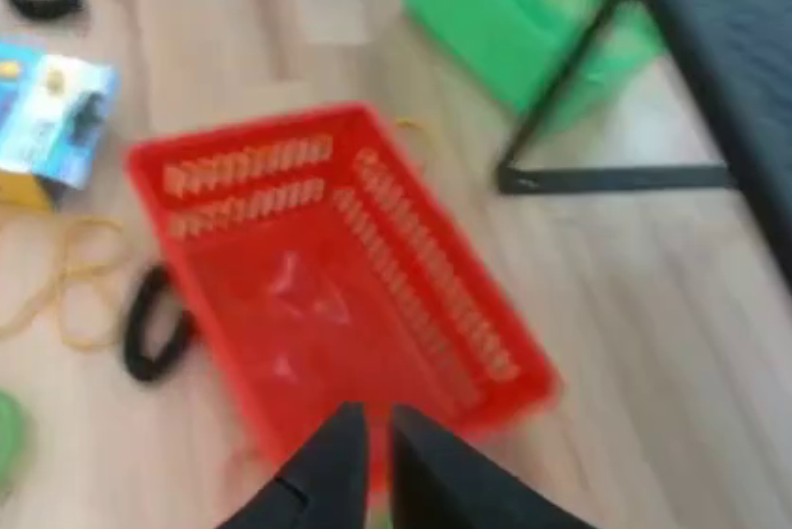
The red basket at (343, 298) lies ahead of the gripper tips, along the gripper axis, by 6.9in.
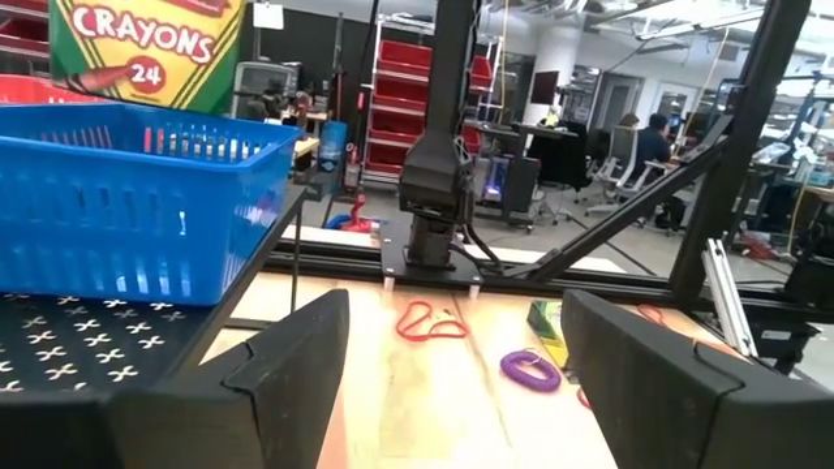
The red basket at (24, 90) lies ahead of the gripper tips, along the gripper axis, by 9.2in.
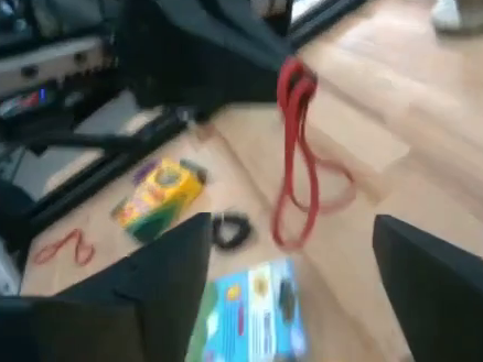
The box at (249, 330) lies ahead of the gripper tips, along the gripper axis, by 3.6in.
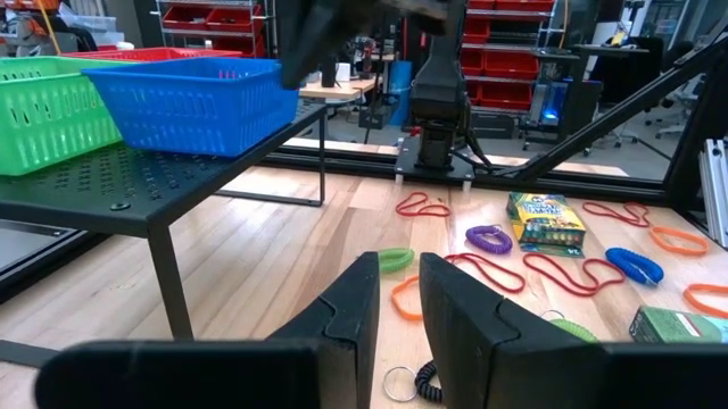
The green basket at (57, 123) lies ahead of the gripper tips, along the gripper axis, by 5.6in.
